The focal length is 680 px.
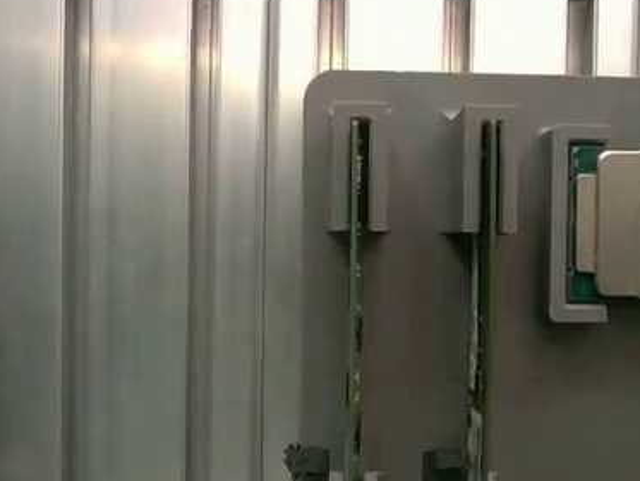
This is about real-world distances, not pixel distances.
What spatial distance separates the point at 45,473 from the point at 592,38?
22.4 cm

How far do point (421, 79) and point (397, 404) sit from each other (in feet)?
0.33

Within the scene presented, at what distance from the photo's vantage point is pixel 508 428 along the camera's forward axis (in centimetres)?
20.6

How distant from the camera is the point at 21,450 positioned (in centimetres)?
21.4

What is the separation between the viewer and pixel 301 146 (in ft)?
0.70

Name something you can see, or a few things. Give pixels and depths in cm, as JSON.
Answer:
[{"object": "grey holder", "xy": [609, 420], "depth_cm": 20.6}, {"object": "ribbed aluminium table", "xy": [127, 232], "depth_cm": 21.5}]

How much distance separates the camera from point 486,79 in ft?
0.69

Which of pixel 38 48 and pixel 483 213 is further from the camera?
pixel 38 48

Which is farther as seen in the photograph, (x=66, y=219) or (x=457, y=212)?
(x=66, y=219)

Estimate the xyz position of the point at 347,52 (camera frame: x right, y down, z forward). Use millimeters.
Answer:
(9, -59, 215)

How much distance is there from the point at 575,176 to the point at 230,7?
118 mm

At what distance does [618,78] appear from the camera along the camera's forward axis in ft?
0.68

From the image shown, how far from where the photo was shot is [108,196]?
0.21 m

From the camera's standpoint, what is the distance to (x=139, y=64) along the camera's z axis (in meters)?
0.21

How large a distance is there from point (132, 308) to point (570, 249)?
5.33 inches

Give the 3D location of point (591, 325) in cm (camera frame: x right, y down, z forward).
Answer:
(8.4, 2.6, 20.6)

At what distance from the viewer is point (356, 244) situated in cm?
18.1
